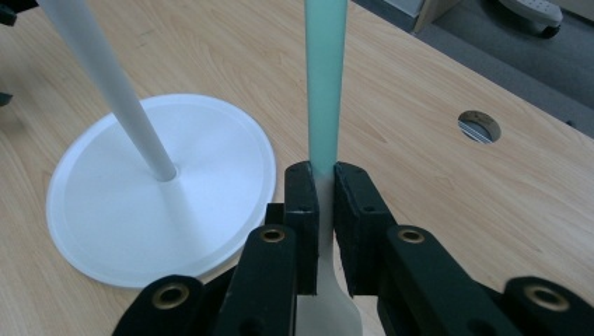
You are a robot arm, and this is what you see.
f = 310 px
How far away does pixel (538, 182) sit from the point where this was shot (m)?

Pixel (538, 182) sits about 0.321 metres away.

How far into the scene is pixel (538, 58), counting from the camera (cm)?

That's 139.8 centimetres.

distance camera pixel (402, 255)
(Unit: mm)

Roughly 63 millimetres from the viewpoint.

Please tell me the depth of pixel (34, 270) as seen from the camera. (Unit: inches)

Roughly 9.8 inches from the viewpoint.

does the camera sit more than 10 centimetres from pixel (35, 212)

yes

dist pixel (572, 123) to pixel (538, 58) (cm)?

Roughly 39.1 centimetres in a straight line.

